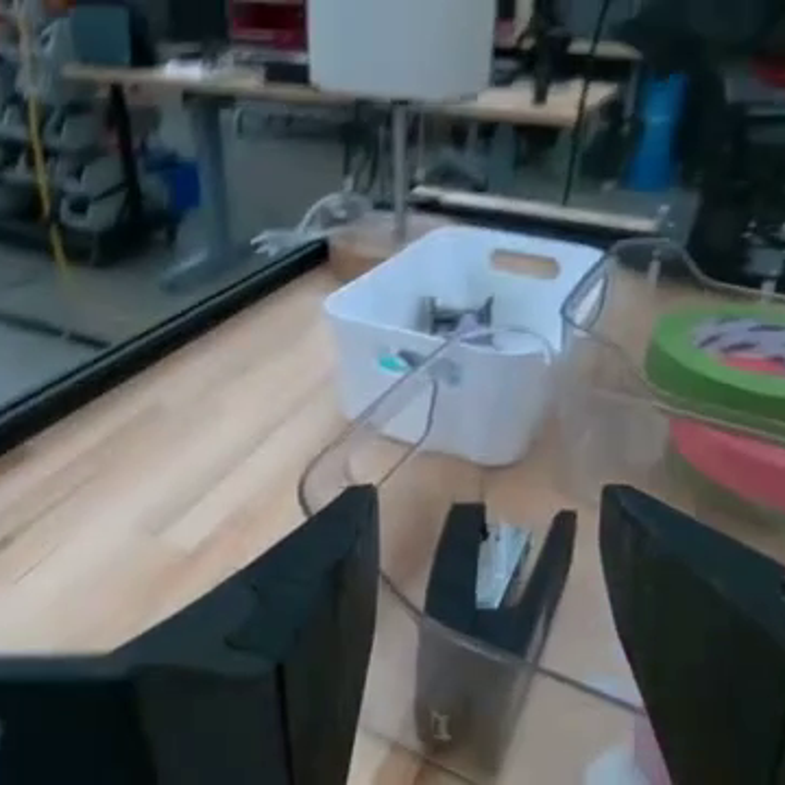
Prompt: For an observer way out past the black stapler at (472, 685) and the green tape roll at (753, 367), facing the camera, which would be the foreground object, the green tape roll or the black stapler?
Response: The green tape roll

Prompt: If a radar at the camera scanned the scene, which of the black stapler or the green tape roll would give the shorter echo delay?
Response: The black stapler

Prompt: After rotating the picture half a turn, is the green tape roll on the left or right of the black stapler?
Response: Left

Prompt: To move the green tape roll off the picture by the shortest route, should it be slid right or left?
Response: Right

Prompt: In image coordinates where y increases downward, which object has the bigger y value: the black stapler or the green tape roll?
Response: The black stapler

